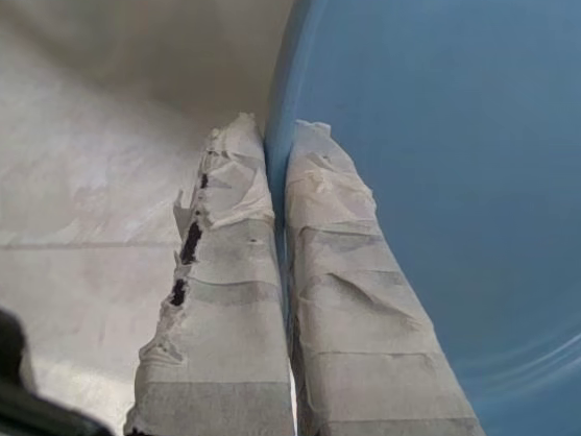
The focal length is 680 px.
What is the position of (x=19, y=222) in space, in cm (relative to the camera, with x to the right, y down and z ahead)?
(-27.9, 0.5, 66.8)

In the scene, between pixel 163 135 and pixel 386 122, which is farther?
pixel 163 135

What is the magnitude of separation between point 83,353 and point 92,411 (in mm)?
92

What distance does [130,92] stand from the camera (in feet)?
2.205

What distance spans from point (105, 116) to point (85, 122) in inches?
0.87

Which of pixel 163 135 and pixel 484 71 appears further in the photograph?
pixel 163 135

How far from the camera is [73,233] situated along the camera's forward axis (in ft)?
2.325

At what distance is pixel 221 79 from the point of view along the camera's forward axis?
0.724 m

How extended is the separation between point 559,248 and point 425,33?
8.3 centimetres

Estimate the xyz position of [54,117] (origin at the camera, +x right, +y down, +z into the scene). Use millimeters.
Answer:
(-233, -100, 642)

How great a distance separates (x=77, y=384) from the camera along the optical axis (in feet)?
2.616

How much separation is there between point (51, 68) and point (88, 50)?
39 mm

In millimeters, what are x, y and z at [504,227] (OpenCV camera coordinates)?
(59, 2, 197)

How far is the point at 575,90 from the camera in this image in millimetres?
192

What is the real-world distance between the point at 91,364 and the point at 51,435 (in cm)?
28.4

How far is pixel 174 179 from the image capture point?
29.51 inches

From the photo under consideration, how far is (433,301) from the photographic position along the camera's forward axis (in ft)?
0.638

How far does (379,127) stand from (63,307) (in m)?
0.647

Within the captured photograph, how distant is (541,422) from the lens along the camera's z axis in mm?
210

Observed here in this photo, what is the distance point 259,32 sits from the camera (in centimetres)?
71.9
